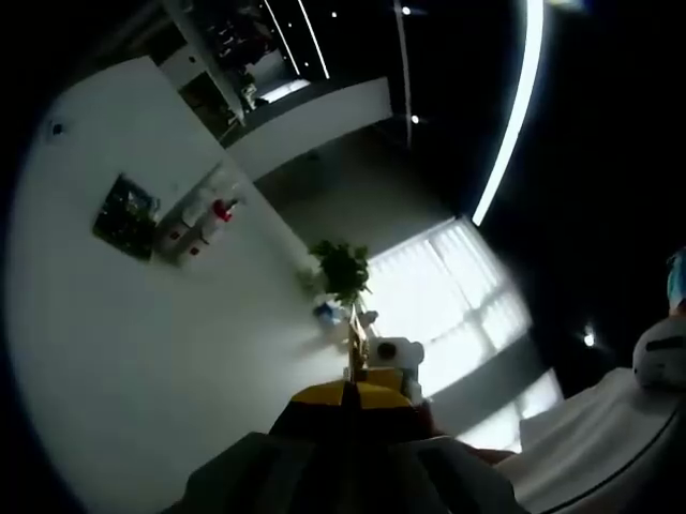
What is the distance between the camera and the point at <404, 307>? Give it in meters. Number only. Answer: 2.46
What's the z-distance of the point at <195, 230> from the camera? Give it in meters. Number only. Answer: 0.30
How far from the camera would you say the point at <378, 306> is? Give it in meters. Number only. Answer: 2.51
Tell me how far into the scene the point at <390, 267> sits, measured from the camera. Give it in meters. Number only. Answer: 2.63
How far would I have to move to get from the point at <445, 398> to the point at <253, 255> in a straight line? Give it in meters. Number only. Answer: 2.35
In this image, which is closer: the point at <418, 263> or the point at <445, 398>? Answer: point at <445, 398>
